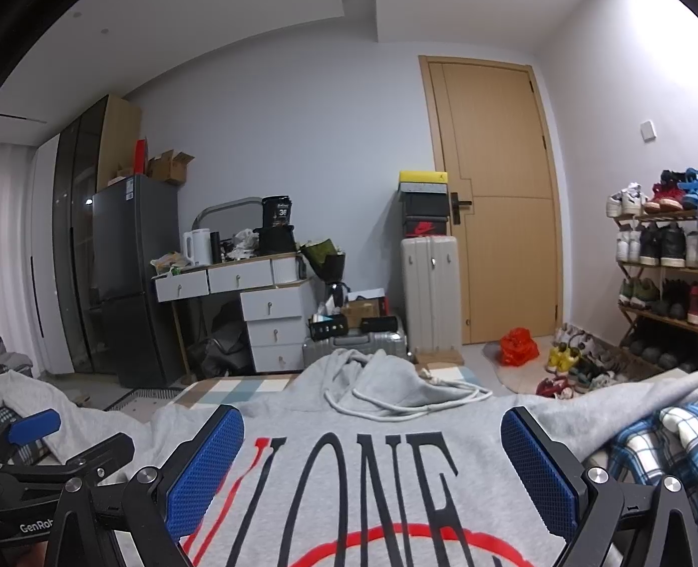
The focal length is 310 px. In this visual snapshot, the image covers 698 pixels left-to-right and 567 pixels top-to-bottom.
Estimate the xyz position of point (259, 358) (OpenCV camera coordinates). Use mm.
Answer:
(-488, 395, 1583)

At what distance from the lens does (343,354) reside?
67.5 centimetres

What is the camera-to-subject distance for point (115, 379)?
1760mm

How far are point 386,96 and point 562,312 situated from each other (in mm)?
1930

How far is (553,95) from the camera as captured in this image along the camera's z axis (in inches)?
61.75

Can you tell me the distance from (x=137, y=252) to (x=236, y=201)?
2.361 feet

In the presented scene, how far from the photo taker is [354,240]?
1.929m

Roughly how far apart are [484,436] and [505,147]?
6.569ft

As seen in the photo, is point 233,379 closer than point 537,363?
Yes

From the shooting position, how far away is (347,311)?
140.6 centimetres

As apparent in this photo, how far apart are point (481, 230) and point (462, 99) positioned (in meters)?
0.939

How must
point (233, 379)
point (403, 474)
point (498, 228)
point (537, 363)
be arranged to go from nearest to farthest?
point (403, 474) < point (233, 379) < point (537, 363) < point (498, 228)

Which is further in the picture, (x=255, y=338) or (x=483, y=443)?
(x=255, y=338)

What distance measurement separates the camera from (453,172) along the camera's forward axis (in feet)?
5.949

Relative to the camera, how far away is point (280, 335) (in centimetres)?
155.5

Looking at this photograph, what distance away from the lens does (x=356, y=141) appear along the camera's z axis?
1851mm

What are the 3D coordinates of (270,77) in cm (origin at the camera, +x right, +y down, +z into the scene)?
(-59.8, -152.2, 184.1)

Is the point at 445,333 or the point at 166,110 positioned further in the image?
the point at 166,110

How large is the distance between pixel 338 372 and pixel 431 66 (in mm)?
2139

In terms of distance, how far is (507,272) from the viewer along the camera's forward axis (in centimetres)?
184.5

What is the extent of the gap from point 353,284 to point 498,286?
962 millimetres

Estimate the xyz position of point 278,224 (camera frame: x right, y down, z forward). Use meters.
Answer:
(-0.364, -0.309, 1.550)

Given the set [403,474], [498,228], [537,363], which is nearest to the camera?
[403,474]
